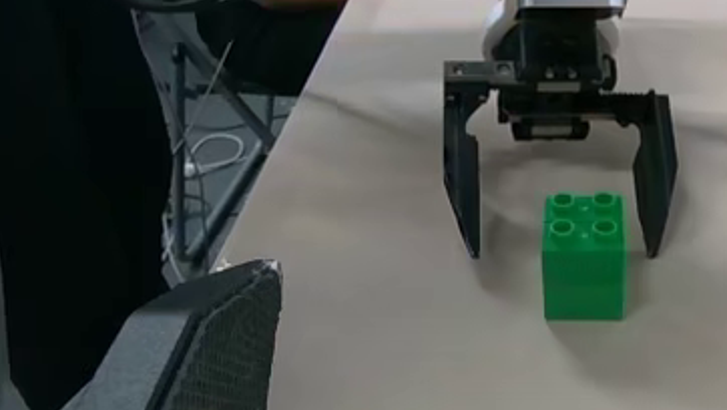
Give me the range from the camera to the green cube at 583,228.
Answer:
29cm
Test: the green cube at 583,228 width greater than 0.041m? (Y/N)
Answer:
N
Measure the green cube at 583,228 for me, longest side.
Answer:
5cm
